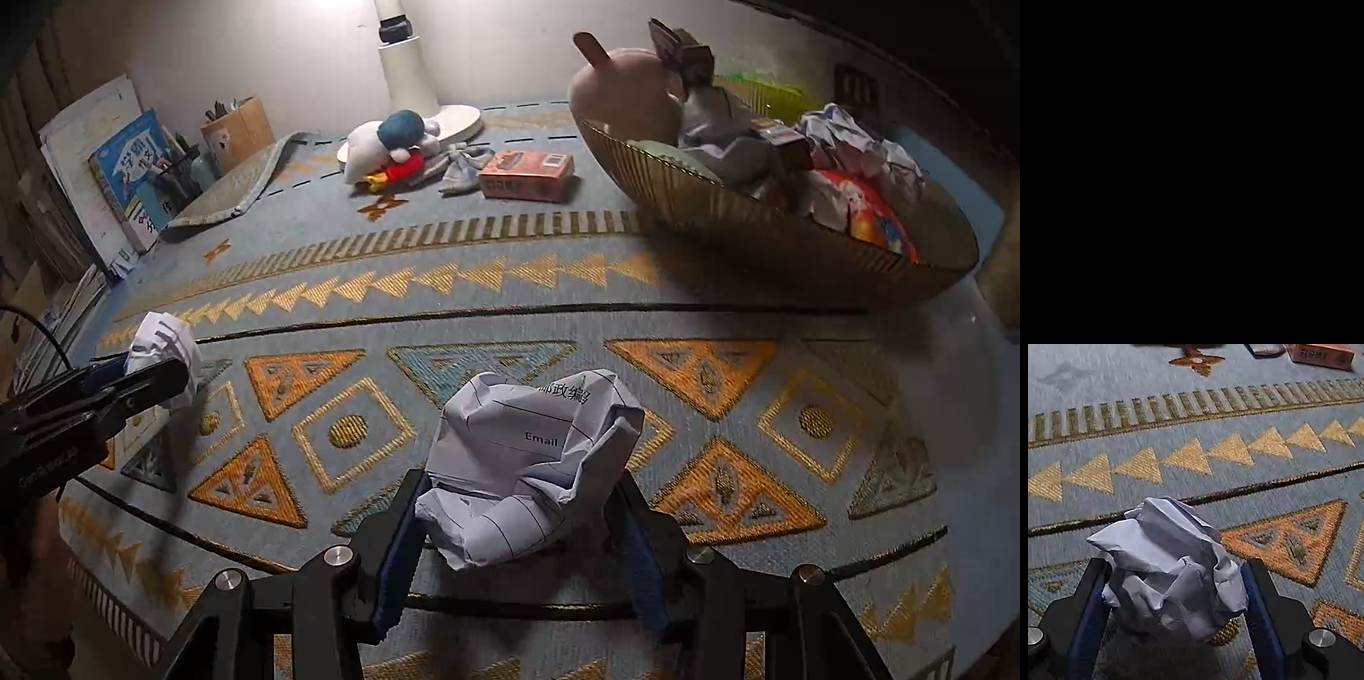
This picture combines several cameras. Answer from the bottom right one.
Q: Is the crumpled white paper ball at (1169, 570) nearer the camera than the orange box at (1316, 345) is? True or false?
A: True
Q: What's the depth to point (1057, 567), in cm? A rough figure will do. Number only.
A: 16
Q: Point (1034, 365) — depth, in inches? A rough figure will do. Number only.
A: 9
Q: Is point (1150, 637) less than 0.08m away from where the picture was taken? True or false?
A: False
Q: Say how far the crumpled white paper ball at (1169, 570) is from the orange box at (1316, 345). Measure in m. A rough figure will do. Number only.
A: 0.25
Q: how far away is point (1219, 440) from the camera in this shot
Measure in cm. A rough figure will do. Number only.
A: 21
